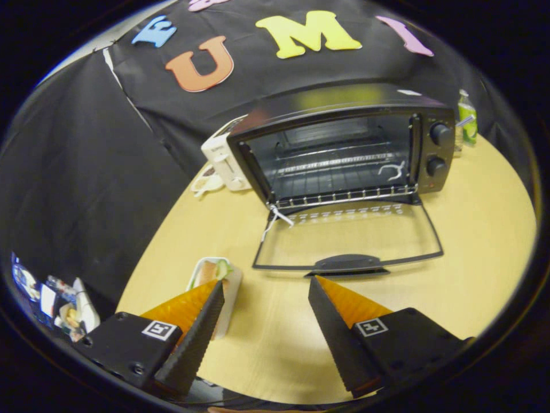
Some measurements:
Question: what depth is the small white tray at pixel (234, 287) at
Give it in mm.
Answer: 255 mm

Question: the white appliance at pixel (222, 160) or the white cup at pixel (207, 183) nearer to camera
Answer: the white appliance

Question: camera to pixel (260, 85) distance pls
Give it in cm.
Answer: 58.5 cm

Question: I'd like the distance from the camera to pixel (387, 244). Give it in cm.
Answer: 24.1 cm

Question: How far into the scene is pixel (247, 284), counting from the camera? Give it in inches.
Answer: 10.6 in

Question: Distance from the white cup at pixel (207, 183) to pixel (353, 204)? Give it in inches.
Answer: 16.9 in

